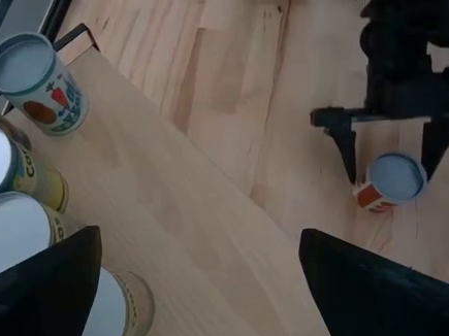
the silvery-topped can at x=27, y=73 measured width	0.056 metres.
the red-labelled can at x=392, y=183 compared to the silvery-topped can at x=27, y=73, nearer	The silvery-topped can.
